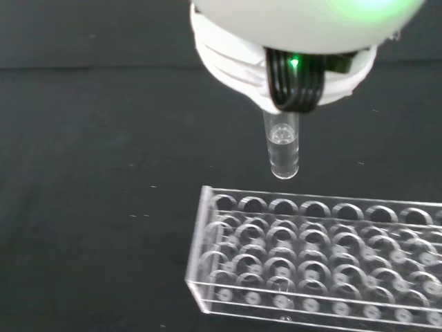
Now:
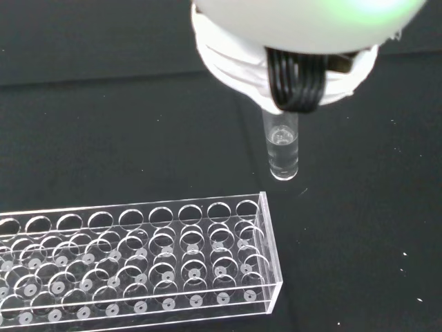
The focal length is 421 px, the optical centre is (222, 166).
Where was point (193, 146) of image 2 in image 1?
[413, 146]
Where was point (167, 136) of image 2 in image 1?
[382, 132]
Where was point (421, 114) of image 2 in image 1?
out of view
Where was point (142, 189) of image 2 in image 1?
[356, 185]
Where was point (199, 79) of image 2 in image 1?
[418, 72]
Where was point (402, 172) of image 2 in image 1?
out of view
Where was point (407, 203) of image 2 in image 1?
out of view
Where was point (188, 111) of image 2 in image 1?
[406, 106]
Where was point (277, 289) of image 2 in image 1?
out of view
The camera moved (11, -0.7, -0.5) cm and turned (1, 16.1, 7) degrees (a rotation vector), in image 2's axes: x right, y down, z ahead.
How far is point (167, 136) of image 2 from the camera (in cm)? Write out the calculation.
Match in image 1: (382, 132)
Lens distortion: small
Without the rotation = (382, 132) rotated by (-1, -16.1, -7) degrees = (252, 130)
Shift in x = 252 - 167 = 85 px
Pixels from centre = 252 - 222 = 30 px
Depth = (focal length × move right - pixels from centre × move ahead) / shift = (421 × 11 - 30 × (-0.5)) / 85 = (4631 - (-15)) / 85 = 4646 / 85 = 54.7 cm
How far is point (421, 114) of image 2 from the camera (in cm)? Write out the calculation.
Match in image 1: out of view, so can't triangulate
Depth ≈ 60.0 cm
